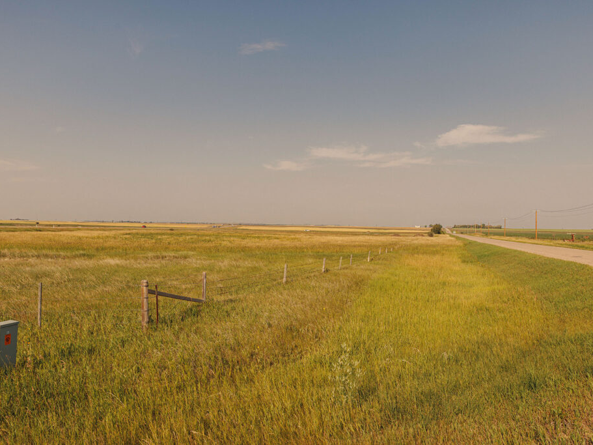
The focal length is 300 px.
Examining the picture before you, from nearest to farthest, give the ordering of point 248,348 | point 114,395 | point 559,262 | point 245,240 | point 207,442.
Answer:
point 207,442
point 114,395
point 248,348
point 559,262
point 245,240

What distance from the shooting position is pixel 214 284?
15.3 metres

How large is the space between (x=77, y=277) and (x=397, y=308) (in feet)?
52.4

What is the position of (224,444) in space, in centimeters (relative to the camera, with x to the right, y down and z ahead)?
(-86, 270, 365)

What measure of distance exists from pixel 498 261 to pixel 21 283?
32.1 metres

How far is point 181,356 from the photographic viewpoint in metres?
6.13

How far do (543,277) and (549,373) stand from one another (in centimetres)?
1315

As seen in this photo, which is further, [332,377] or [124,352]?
[124,352]

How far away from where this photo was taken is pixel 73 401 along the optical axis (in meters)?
4.86

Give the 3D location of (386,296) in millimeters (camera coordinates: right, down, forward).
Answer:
(3611, 2959, 11683)

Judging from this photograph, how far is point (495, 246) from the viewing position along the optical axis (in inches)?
1544

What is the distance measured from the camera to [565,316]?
8.32 metres

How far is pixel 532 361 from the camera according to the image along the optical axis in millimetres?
5280

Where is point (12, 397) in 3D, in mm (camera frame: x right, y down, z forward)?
(-4418, 2738, 4859)

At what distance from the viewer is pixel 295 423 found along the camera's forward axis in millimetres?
3924

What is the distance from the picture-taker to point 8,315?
30.0ft

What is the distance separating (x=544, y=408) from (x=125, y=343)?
7.96 meters

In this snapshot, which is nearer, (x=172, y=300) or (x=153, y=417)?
(x=153, y=417)

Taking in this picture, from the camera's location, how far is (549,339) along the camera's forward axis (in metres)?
6.50

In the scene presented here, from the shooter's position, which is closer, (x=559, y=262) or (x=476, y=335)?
(x=476, y=335)

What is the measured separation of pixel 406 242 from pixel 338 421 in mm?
63206

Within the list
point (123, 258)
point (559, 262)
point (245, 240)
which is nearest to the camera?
point (559, 262)

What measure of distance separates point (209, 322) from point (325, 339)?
3.52 m
